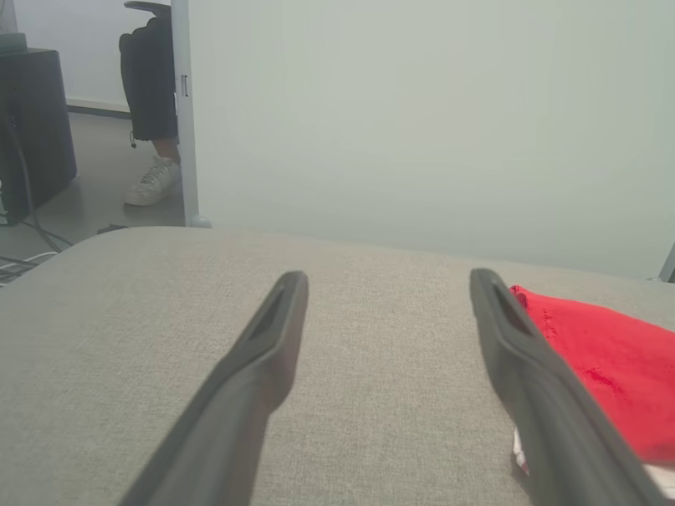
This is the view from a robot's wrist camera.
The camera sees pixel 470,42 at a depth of sixty-five centimetres.
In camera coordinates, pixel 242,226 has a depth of eighty-six centimetres.
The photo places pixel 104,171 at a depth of one hundred ninety centimetres.
